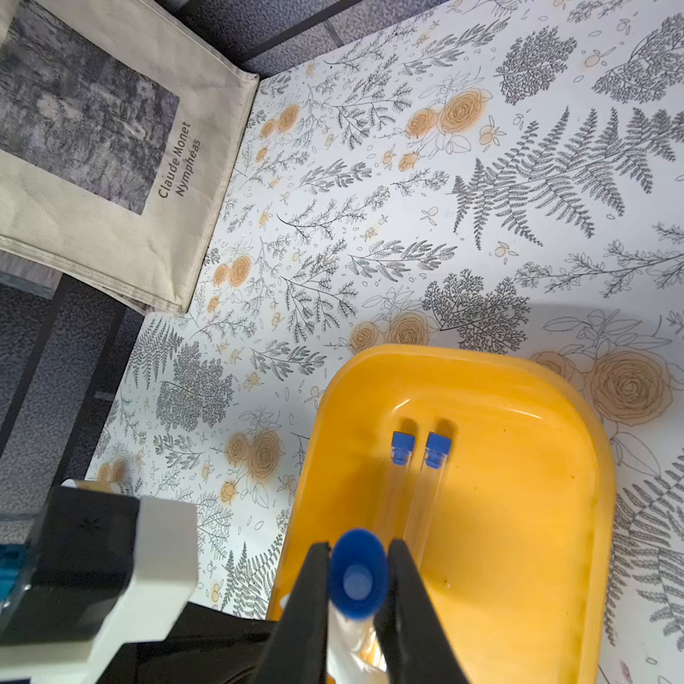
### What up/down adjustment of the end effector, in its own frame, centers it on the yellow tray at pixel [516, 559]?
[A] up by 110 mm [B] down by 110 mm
B

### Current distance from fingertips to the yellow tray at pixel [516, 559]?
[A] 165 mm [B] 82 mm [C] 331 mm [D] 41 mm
A

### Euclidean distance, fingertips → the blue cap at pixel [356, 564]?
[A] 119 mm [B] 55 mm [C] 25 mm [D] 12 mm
D

